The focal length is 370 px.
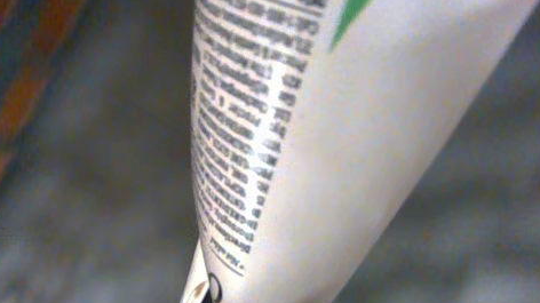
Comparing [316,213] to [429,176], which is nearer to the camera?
[316,213]

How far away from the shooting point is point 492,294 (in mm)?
128

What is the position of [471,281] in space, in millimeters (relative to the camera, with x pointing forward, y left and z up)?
(129, -70, -45)

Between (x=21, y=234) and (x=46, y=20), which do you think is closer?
(x=46, y=20)

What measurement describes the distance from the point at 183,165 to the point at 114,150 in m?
0.029

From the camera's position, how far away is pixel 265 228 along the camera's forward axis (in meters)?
0.066

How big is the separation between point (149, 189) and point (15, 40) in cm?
6.9

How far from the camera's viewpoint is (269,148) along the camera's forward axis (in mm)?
63

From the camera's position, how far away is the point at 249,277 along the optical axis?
0.069 m

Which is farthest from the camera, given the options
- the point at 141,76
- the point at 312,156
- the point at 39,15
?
the point at 141,76

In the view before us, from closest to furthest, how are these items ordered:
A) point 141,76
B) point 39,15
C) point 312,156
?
point 312,156
point 39,15
point 141,76

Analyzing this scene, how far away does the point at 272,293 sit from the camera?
69 mm

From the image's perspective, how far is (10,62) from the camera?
0.387 ft

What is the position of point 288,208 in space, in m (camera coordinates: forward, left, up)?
(0.065, -0.003, -0.010)

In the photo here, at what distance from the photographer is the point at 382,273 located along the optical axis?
5.32 inches

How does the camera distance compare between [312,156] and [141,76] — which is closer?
[312,156]

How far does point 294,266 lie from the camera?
68 mm

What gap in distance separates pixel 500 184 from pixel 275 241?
0.315ft

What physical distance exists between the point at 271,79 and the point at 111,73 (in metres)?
0.105

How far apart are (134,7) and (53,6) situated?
2.8cm

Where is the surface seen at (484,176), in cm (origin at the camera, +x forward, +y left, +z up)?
(12.6, -7.2, -0.8)

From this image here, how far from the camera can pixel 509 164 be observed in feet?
0.406

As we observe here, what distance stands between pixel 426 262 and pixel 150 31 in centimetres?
13.2
